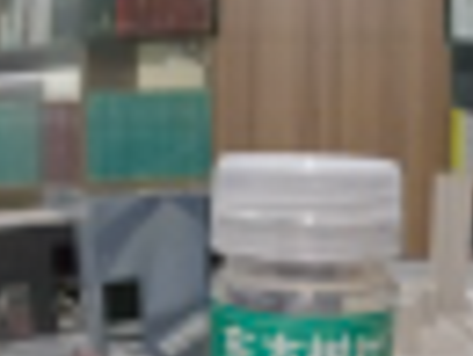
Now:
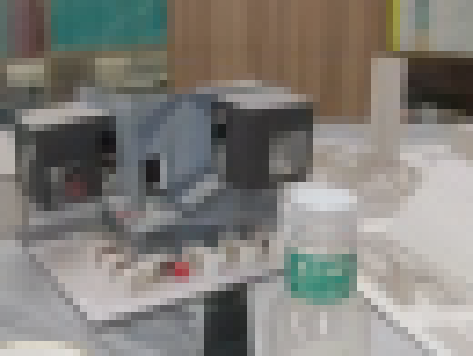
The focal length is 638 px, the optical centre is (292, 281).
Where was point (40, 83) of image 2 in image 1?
hidden
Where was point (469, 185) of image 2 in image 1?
out of view
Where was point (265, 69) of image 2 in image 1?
hidden
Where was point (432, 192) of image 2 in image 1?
out of view
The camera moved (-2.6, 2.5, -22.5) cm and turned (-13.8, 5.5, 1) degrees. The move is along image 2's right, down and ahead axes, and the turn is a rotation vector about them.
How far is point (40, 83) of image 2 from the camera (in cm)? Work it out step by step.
Same point in image 1: hidden, so can't triangulate
Depth by eye: about 229.3 cm
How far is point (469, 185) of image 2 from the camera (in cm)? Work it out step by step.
Same point in image 1: out of view, so can't triangulate
Depth by eye: about 79.5 cm
